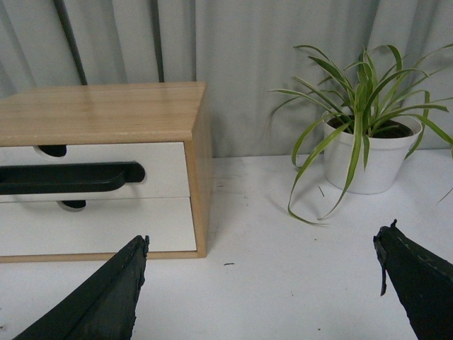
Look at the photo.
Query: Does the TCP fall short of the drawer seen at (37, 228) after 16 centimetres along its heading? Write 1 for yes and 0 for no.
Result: 1
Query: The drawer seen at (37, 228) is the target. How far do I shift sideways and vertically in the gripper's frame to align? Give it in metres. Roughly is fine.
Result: The gripper should go 0.28 metres left and 0.20 metres down.
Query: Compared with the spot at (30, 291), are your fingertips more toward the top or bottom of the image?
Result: The fingertips are nearer the top of the image than the spot at (30, 291).
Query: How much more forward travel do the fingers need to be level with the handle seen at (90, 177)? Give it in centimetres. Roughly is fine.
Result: 21 centimetres from the fingertips.
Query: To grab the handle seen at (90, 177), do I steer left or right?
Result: I'm going with left.
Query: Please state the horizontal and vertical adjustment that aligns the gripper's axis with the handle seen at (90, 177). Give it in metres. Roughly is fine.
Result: The sideways and vertical offset from the gripper's axis to the handle seen at (90, 177) is 0.17 metres left and 0.10 metres down.
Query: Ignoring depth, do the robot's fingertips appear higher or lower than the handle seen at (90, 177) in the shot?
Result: In the shot, the robot's fingertips appear lower than the handle seen at (90, 177).
